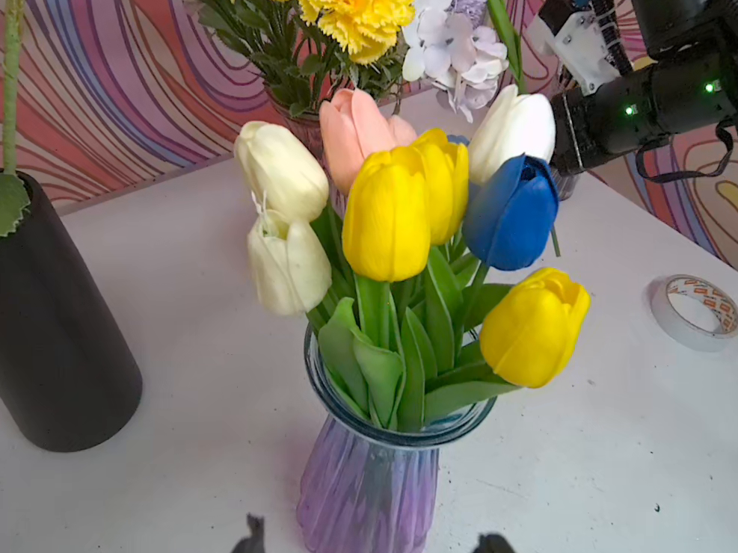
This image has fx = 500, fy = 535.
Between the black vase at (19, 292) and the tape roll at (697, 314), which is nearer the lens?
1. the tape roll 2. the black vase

2

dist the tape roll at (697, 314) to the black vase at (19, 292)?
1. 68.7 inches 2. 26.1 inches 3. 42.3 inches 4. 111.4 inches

2

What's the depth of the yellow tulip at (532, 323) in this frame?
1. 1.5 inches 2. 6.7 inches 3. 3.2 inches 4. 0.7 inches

2

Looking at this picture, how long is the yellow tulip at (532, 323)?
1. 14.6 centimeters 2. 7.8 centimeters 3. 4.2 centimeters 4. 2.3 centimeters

3

